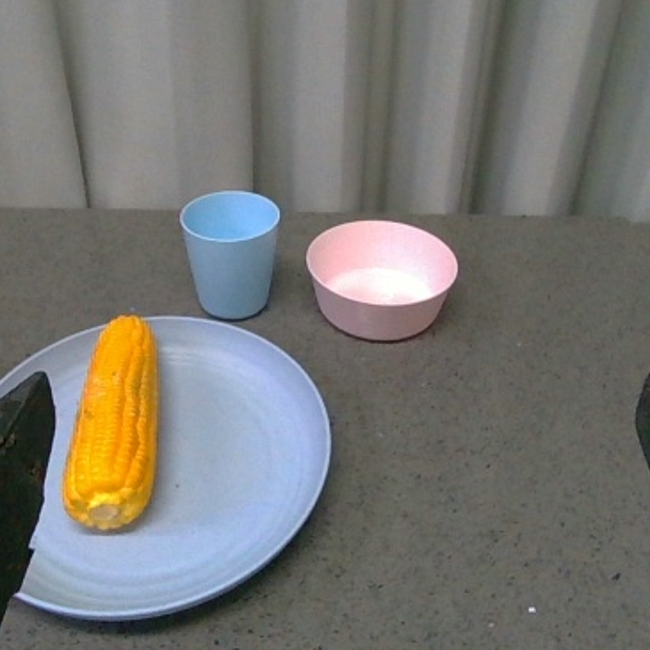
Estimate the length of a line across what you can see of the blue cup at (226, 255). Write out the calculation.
Physical size ≈ 6.5 cm
Opposite edges: (187, 255), (273, 255)
Size in pixels = 273 − 187 = 86 px
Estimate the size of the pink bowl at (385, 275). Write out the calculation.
Physical size ≈ 11.3 cm
Opposite edges: (314, 280), (455, 280)
Size in pixels = 455 − 314 = 141 px
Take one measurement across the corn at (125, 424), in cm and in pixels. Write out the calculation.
Physical size ≈ 4.6 cm
Opposite edges: (77, 416), (156, 429)
Size in pixels = √((156 − 77)² + (429 − 416)²) = 80 px
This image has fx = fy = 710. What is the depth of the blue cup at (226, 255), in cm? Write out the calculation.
Depth = focal length × physical size ÷ size in pixels = 710 × 6.5 ÷ 86 = 53.7 cm
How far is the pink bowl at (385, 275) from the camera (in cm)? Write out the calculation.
Depth = focal length × physical size ÷ size in pixels = 710 × 11.3 ÷ 141 = 56.9 cm
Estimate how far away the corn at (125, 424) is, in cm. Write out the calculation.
Depth = focal length × physical size ÷ size in pixels = 710 × 4.6 ÷ 80 = 40.8 cm
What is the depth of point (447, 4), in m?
0.64
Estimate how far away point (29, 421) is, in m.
0.09
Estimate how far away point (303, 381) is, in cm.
46.7
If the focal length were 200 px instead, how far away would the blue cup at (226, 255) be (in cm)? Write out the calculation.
Depth = focal length × physical size ÷ size in pixels = 200 × 6.5 ÷ 86 = 15.1 cm
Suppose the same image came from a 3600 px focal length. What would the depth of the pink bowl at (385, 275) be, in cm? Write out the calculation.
Depth = focal length × physical size ÷ size in pixels = 3600 × 11.3 ÷ 141 = 288.5 cm
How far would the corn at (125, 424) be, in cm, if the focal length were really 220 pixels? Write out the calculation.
Depth = focal length × physical size ÷ size in pixels = 220 × 4.6 ÷ 80 = 12.6 cm
